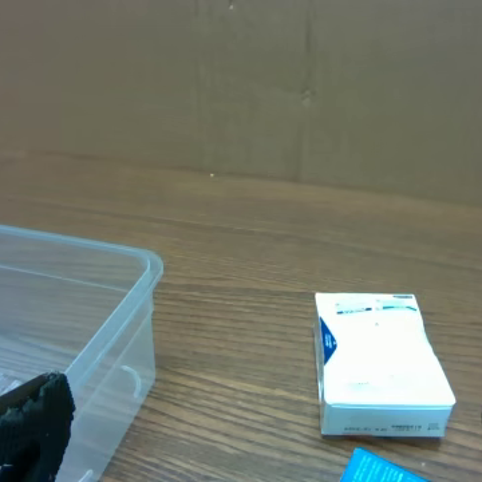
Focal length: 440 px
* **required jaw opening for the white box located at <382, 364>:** 8 centimetres
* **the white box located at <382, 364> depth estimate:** 29 centimetres
